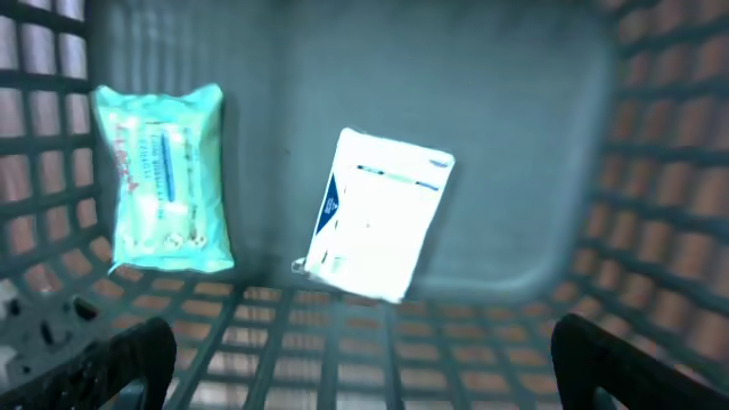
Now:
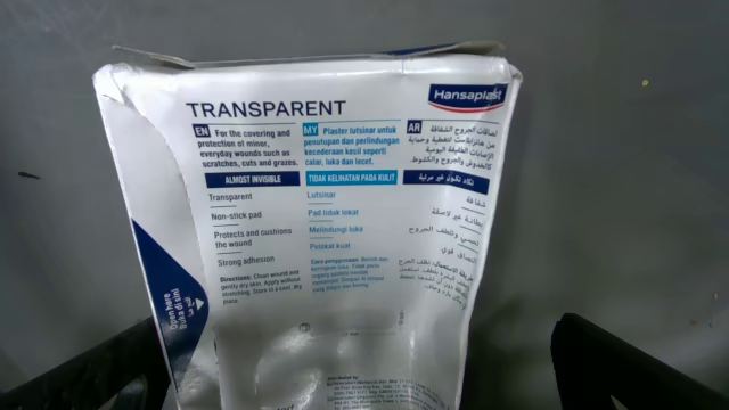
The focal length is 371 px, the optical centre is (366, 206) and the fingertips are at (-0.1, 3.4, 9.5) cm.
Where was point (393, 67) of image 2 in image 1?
[419, 153]
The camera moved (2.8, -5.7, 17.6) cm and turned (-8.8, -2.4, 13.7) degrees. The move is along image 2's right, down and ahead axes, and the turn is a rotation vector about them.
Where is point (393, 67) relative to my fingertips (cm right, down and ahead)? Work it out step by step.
Match in image 1: (419, 153)
Lens distortion: small
Corrected for the turn = (419, 153) rotated by (8.8, 2.4, -13.7) degrees = (415, 79)
Disparity in x = 415 - 393 = 22 px
Pixels from centre = 415 - 366 = 49 px
Depth = (focal length * move right - pixels from centre * move ahead) / disparity = (371 * 2.8 - 49 * 17.6) / 22 = (1038.8 - 862.4) / 22 = 176.4 / 22 = 8.0 cm
Right of the camera = (x - centre x) * depth / focal length = (393 - 366) * 8.0 / 371 = 0.6 cm
Down from the camera = (y - centre y) * depth / focal length = (67 - 206) * 8.0 / 371 = -3.0 cm
From the fingertips = (right, down, depth) - fingertips = (0.6, -3.0, 8.0) - (-0.1, 3.4, 9.5) = (0.7, -6.4, -1.5) cm
If I closed now, would that point be between the fingertips? no
